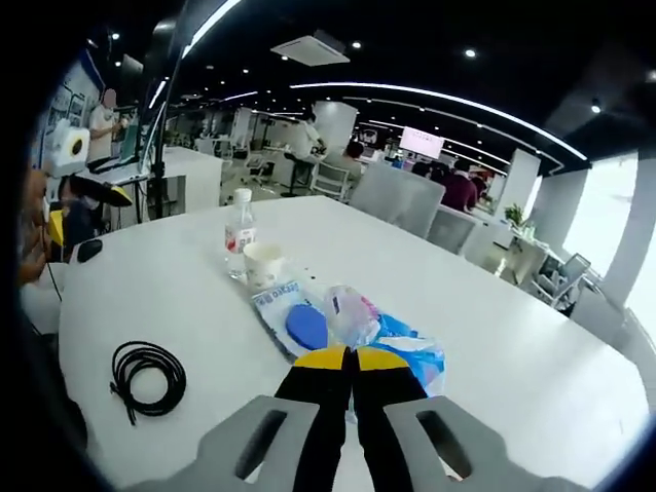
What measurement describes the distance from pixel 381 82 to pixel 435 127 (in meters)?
2.195

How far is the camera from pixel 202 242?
0.516m

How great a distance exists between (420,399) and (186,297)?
16.26 inches

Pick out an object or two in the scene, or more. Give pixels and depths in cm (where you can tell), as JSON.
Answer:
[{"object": "cup", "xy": [263, 266], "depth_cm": 36.8}, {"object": "pack", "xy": [297, 324], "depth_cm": 33.7}, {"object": "bag", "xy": [395, 336]}]

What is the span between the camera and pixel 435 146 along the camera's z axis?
266.1 cm

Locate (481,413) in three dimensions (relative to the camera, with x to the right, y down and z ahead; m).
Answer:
(0.248, 0.281, 0.210)

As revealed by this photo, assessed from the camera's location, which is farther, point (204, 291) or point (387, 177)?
point (387, 177)

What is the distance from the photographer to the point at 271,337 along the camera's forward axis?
31.9 centimetres

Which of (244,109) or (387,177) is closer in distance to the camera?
(387,177)

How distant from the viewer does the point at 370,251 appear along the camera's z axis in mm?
679

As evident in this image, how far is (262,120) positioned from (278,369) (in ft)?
20.155

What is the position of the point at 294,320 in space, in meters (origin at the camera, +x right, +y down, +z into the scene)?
(-0.056, 0.123, 0.342)

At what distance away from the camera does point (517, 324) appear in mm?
444

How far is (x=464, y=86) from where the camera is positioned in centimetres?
253.4

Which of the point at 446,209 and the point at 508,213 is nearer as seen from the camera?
the point at 446,209

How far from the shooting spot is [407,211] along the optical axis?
3.511 ft

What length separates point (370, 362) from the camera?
0.298ft

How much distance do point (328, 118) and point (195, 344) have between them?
226.41 inches
